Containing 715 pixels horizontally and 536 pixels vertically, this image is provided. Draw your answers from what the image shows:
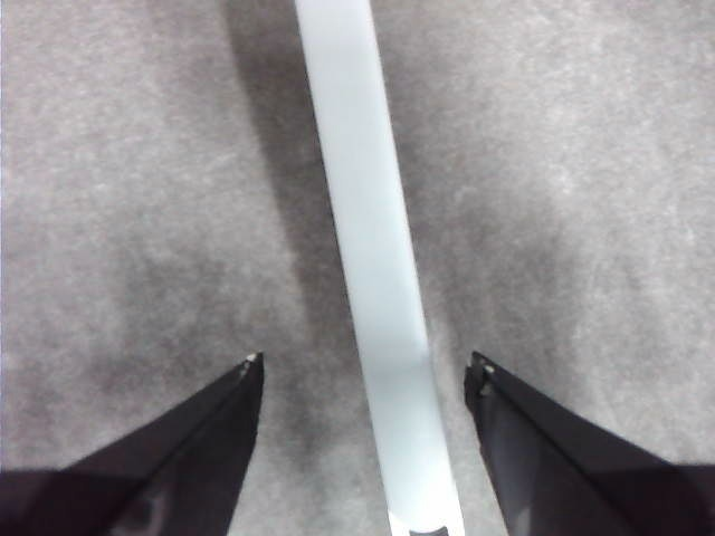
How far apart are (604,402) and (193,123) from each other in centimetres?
14.5

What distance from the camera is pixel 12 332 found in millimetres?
143

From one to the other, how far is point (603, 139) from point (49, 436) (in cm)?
18.1

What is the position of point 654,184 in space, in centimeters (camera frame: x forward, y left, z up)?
(15.3, -8.6, 2.5)

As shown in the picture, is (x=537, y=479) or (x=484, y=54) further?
(x=484, y=54)

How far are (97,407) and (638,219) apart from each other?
165 millimetres

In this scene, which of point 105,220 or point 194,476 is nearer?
point 194,476

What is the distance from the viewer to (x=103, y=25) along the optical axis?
0.503 feet

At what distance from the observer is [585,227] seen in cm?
15.1

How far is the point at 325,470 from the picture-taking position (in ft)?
0.467

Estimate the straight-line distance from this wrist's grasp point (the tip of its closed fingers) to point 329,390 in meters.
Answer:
0.018

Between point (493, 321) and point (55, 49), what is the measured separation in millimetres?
153

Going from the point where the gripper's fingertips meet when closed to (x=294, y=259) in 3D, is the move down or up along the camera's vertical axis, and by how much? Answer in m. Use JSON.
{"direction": "up", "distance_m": 0.030}

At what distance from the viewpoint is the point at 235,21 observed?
155 mm

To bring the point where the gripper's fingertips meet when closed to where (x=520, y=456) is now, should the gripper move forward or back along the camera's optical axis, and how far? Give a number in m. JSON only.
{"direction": "back", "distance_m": 0.034}

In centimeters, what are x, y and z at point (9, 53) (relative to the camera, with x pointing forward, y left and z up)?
(15.2, 10.7, 6.5)

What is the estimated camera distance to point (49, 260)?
0.478 feet

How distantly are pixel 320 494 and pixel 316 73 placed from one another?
0.368 feet

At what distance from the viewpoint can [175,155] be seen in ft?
0.492

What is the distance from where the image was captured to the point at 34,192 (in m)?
0.148

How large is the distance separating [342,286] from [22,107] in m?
0.108

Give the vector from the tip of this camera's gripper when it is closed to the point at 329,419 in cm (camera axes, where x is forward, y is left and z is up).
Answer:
(1.1, 1.0, -1.6)

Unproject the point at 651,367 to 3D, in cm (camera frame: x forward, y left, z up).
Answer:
(14.7, -8.3, -2.9)

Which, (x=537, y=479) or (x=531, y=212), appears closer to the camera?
(x=537, y=479)

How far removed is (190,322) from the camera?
14.5cm
